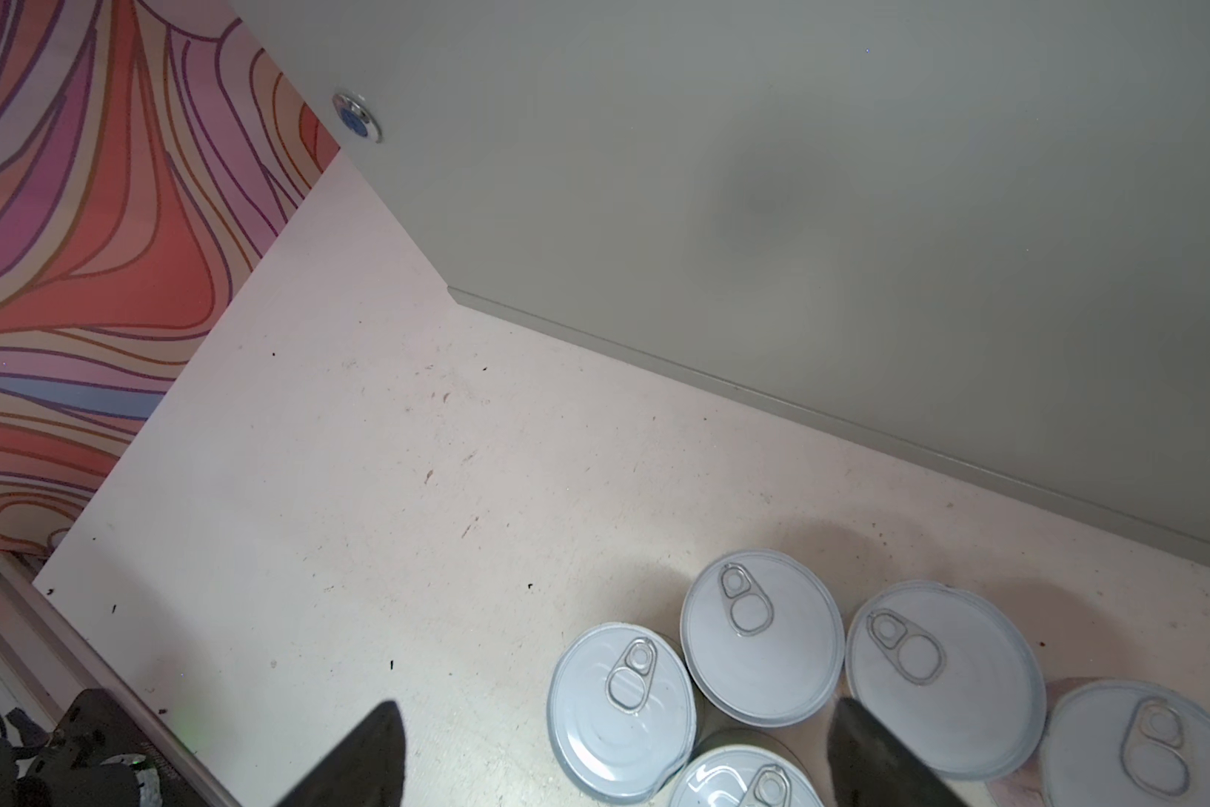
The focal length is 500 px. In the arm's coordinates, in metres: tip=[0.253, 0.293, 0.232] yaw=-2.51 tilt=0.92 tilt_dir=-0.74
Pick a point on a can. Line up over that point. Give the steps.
Can: pixel (763, 628)
Where the gripper would land: (687, 702)
Gap right in the image ≈ 0.038 m
Gap up in the image ≈ 0.030 m
Image right, in the arm's axes = (cos(yaw), sin(yaw)) = (cos(-2.51), sin(-2.51)) = (-0.807, -0.590)
Image up, in the arm's axes = (-sin(yaw), cos(yaw)) = (0.590, -0.807)
Move = gap right · image right + gap up · image up = 0.038 · (-0.807, -0.590) + 0.030 · (0.590, -0.807) = (-0.013, -0.047) m
New position = tip + move = (0.253, 0.293) + (-0.013, -0.047) = (0.240, 0.246) m
Length of the move = √((-0.013)² + (-0.047)²) = 0.049 m
Already lined up (within 0.02 m)? 0.049 ≥ 0.02, so no
